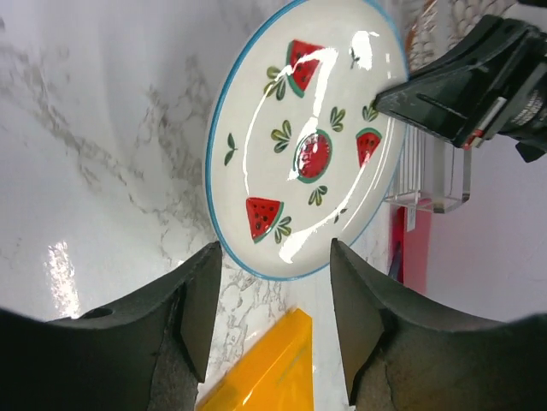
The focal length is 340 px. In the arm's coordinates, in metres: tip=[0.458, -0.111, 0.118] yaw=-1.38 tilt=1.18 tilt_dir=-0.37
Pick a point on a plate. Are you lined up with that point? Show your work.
Plate: pixel (302, 156)
Where the gripper would land if it went straight down: (146, 238)
Error right in the picture: about 0.086 m
Error up in the picture: about 0.057 m
Picture right, in the arm's axes = (cos(yaw), sin(yaw)) = (cos(-1.38), sin(-1.38)) = (0.190, -0.982)
Picture up, in the arm's axes = (-sin(yaw), cos(yaw)) = (0.982, 0.190)
Move = error right * picture right + error up * picture up = 0.086 * (0.190, -0.982) + 0.057 * (0.982, 0.190) = (0.072, -0.074) m
Goal = tip + move = (0.458, -0.111) + (0.072, -0.074) = (0.530, -0.185) m
Distance to move = sqrt(0.072^2 + (-0.074)^2) = 0.103 m
Lined up (within 0.02 m)? 0.103 >= 0.02, so no
